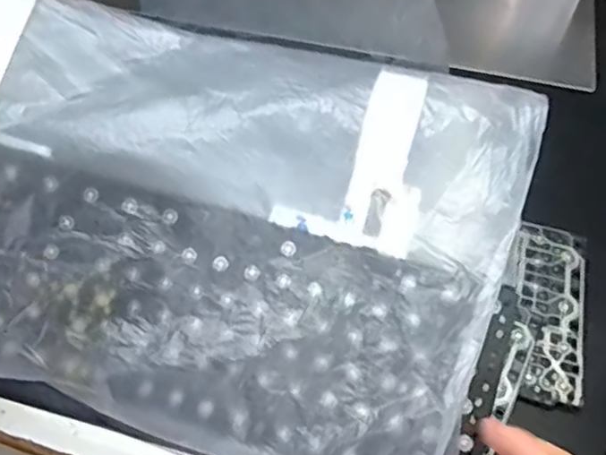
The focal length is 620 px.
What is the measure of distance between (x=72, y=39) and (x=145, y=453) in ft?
0.83

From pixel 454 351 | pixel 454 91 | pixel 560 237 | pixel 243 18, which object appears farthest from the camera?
pixel 243 18

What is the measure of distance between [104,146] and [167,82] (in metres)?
0.06

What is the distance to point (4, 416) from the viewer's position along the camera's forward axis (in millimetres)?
357

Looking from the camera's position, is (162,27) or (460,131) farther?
(162,27)

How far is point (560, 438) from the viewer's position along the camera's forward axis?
36.2 cm

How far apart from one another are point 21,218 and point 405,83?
0.24 metres

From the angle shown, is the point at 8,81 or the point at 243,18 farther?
the point at 243,18

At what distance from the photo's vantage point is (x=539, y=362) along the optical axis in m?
0.38

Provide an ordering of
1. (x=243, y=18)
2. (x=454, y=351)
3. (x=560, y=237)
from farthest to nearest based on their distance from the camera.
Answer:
(x=243, y=18), (x=560, y=237), (x=454, y=351)

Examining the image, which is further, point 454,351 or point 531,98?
point 531,98

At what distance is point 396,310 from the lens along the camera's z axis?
34.9 cm

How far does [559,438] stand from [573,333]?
2.61 inches

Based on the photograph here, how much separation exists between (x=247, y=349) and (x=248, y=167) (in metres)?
0.10

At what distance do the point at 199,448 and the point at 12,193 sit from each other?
0.598 ft

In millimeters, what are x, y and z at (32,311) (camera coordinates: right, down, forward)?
(-158, 49, 354)

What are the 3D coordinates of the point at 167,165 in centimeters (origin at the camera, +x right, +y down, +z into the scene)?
(-7.9, -3.6, 35.5)

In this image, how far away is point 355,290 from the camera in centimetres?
35.6

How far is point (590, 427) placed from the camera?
14.33 inches

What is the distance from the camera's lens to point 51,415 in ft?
1.17

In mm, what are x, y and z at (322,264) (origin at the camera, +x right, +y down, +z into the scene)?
(10, 21, 359)

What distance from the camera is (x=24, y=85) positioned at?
0.36m

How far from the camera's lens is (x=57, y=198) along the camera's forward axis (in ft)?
1.15
